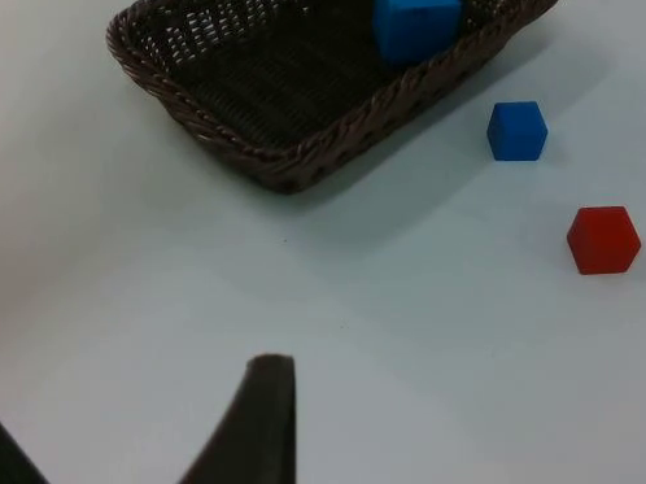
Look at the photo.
**Question:** With the camera turning rightward, would whatever is at the centre of the current view leave the shot earlier or later than the small blue block at <518, 133>?
**Answer:** earlier

**Question:** Comparing the basket at <253, 48> with the small blue block at <518, 133>, is it an error to call the basket at <253, 48> the smaller one?
**Answer:** yes

